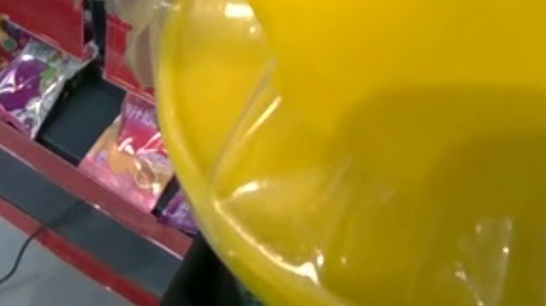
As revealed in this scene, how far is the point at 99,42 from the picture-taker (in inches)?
14.50

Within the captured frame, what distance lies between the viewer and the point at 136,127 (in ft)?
2.550

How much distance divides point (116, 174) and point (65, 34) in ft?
1.349

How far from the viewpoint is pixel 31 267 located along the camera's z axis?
125.8cm

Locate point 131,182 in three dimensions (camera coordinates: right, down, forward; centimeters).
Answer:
(-16.3, 3.6, 76.3)

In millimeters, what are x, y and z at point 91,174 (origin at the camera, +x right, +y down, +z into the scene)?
(-213, 27, 780)

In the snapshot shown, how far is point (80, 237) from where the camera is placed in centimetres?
117.9

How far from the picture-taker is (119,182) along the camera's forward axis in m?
0.767

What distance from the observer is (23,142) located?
822 mm

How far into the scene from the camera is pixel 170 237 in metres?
0.749

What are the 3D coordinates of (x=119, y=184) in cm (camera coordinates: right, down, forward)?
(-17.7, 3.8, 76.7)

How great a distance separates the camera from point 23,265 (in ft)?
4.140

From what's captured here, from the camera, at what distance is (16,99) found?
82.1 centimetres
